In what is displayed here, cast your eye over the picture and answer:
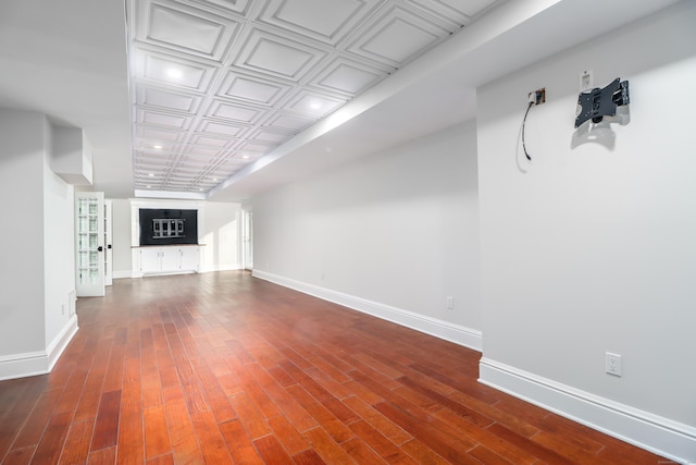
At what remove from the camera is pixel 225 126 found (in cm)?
404

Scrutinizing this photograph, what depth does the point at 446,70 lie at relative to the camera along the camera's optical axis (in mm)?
2334

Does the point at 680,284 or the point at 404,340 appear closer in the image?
the point at 680,284

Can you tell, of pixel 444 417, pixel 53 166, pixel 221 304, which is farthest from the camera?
pixel 221 304

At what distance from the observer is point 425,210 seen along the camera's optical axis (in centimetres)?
385

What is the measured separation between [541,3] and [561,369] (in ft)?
7.10

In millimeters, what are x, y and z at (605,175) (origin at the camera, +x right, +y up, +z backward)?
(1515, 333, -1913)

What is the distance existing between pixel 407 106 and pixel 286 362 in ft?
8.42

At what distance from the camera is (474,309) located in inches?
130

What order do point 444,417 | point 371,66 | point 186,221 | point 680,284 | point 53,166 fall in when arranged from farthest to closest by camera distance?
point 186,221 → point 53,166 → point 371,66 → point 444,417 → point 680,284

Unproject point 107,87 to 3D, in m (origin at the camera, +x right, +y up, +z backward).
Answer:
(-1.80, 1.08, -2.43)

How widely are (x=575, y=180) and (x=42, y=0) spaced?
9.88 feet

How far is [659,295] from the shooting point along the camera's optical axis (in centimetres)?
172

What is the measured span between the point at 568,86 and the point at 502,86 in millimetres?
476

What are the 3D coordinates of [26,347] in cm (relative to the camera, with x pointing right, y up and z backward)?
(-276, -99, -279)

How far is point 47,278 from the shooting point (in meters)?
2.93

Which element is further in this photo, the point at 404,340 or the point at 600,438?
the point at 404,340

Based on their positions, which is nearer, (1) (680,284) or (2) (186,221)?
(1) (680,284)

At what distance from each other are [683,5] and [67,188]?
17.7ft

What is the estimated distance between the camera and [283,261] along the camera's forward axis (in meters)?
7.46

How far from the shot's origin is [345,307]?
202 inches

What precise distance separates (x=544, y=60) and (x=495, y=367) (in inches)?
86.8

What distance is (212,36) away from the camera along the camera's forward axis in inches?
87.4
